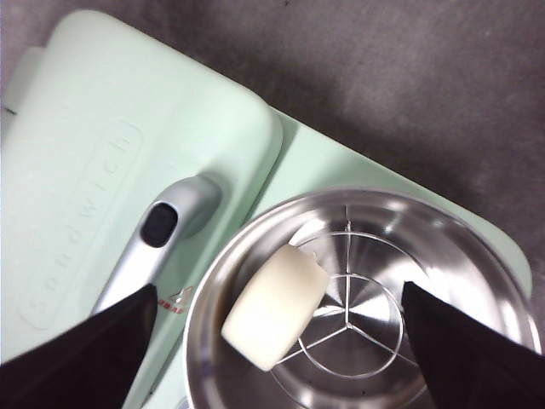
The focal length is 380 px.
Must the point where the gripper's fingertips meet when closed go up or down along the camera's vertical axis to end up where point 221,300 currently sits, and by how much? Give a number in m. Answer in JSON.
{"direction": "down", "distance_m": 0.019}

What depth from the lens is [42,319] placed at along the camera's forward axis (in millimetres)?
248

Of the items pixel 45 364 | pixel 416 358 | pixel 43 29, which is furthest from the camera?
pixel 43 29

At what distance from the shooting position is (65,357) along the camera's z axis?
80 mm

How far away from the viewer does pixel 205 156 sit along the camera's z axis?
0.739ft

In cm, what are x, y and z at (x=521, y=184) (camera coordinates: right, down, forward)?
(18.0, -1.4, 28.7)

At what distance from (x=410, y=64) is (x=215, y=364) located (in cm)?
25.6

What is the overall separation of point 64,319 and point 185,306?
0.255 feet

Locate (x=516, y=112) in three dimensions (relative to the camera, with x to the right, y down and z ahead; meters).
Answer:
(0.177, -0.068, 0.288)

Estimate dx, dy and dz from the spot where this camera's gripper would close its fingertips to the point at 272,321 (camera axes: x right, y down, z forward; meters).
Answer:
(-0.005, 0.028, 0.062)

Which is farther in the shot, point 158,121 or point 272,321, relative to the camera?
point 158,121

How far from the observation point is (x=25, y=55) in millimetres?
263

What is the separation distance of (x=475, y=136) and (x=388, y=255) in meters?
0.14

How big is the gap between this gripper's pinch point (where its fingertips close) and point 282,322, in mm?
68

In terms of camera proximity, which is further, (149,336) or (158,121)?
(158,121)

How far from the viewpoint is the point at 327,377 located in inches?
8.82

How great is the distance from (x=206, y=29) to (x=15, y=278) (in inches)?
9.32

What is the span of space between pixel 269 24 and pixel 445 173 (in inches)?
7.30

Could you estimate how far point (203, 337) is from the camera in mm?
187

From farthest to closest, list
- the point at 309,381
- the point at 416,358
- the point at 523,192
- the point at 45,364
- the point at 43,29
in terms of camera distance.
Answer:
the point at 43,29 > the point at 523,192 > the point at 309,381 > the point at 416,358 > the point at 45,364

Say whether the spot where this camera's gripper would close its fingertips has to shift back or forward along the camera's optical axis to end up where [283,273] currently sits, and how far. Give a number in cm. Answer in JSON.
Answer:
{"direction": "forward", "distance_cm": 6.5}

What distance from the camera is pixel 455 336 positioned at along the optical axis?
0.09m

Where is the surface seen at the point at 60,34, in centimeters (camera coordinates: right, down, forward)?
(-13.9, -10.7, 24.5)

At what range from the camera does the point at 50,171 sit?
24.5 centimetres

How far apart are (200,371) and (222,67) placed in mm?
239

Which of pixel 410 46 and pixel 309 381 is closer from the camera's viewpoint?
pixel 309 381

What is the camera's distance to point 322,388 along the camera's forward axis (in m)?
0.22
